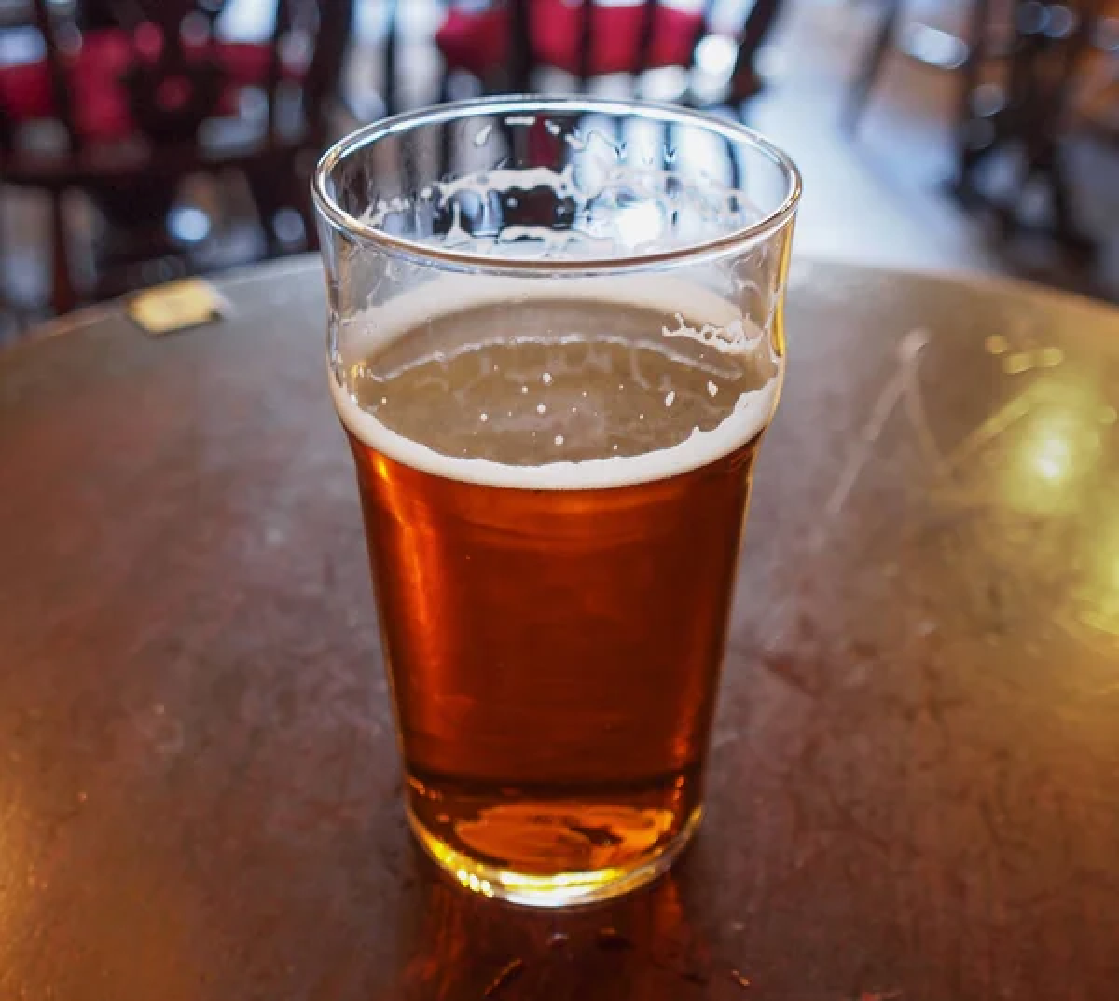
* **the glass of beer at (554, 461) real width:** 7.6 centimeters
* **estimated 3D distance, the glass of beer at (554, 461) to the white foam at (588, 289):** 4.3 centimeters
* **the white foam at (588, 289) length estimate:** 8.4 centimeters
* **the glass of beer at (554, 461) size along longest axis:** 15.4 centimeters
